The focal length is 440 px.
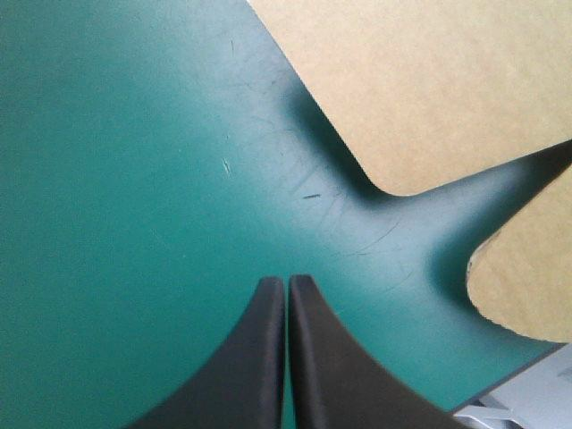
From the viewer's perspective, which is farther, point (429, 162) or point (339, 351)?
point (429, 162)

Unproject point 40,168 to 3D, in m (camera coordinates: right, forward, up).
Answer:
(-0.143, 0.264, 0.014)

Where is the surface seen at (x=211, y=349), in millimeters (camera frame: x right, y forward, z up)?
(-39, 243, -86)

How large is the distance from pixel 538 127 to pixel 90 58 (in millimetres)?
243

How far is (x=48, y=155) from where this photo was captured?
0.868ft

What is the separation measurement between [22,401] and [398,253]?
0.224m

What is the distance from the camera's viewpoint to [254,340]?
0.084m

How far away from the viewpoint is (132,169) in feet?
0.848

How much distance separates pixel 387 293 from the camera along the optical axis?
237 millimetres

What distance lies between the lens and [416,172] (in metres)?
0.203

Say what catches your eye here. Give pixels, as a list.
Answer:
- lid (429, 80)

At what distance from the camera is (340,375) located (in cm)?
7.2

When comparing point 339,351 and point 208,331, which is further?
point 208,331

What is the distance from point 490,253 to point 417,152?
0.063m

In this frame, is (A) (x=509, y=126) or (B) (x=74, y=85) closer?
(A) (x=509, y=126)

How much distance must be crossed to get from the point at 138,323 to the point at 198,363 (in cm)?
4.0

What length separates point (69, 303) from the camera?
0.831 ft

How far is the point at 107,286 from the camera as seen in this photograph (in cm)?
25.2
